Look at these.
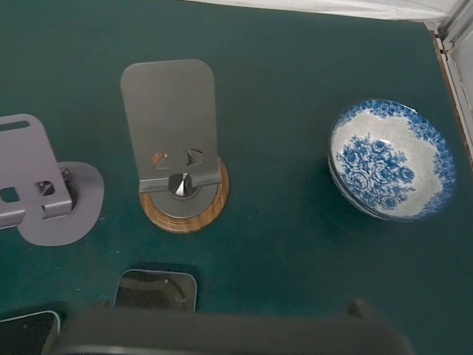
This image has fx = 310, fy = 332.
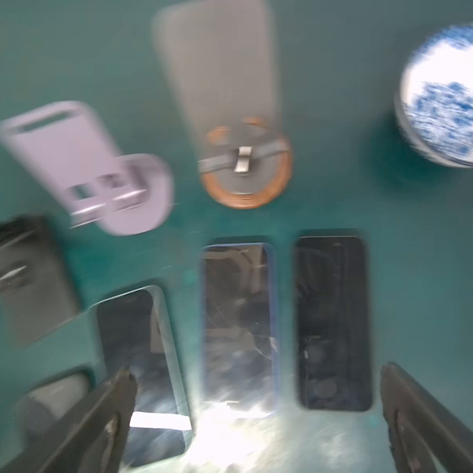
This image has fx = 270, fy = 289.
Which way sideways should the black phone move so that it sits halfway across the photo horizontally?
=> Left
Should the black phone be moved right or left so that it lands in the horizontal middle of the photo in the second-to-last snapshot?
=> Right
